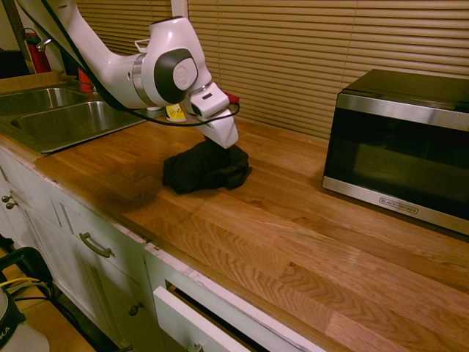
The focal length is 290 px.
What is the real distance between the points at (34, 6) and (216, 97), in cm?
30.3
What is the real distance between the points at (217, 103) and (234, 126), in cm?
5.9
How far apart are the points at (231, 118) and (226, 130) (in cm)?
2.7
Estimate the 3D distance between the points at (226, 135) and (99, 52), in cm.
26.5
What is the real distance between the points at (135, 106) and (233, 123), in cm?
18.6
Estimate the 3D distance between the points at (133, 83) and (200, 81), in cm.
13.4
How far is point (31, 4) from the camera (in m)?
0.365
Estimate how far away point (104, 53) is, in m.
0.504
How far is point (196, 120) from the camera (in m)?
0.666
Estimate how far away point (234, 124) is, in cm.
58.1
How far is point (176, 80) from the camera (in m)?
0.483
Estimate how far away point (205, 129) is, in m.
0.644
